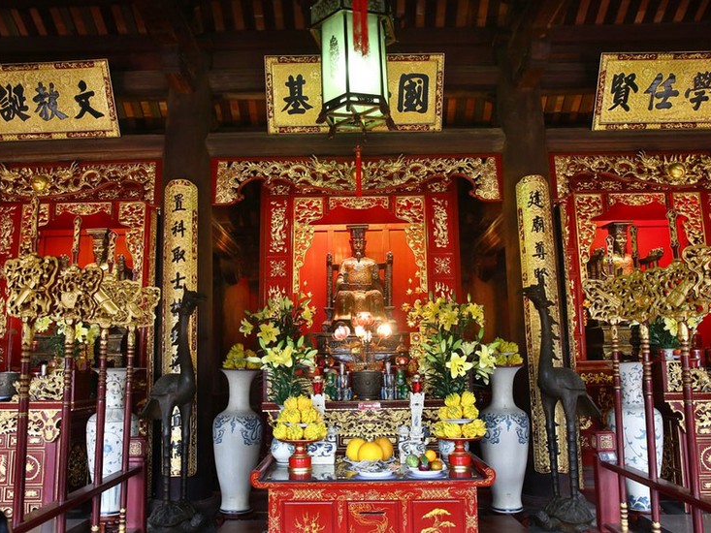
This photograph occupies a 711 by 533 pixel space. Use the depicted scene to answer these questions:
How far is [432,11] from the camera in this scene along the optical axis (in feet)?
16.8

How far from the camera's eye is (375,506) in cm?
278

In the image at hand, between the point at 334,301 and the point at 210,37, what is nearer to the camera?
the point at 210,37

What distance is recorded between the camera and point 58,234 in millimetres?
7216

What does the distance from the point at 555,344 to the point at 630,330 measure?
2.08m

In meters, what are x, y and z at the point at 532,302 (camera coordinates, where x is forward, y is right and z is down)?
(4.65, 1.43, 0.30)

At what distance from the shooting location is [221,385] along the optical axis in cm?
800

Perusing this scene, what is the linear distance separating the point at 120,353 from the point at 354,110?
4.10m

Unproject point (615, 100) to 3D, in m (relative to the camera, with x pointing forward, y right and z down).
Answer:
(5.16, 2.34, -1.50)

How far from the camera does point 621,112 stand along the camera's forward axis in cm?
521

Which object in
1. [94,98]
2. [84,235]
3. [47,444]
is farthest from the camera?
[84,235]

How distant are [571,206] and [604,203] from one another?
1.26ft

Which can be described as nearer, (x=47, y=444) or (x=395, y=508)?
(x=395, y=508)

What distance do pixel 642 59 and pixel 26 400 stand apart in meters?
5.27

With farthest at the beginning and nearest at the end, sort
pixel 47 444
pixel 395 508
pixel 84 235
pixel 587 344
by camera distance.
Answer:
pixel 84 235 > pixel 587 344 > pixel 47 444 > pixel 395 508

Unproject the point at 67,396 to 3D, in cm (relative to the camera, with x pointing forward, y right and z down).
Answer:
(249, -126, 57)

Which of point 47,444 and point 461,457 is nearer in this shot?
point 461,457

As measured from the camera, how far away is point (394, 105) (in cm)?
515

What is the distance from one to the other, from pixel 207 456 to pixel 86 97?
130 inches

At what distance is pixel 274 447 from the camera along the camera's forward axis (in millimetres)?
3456

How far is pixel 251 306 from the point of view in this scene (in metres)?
9.24

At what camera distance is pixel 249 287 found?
9.28 m

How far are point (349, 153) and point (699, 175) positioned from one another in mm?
3298
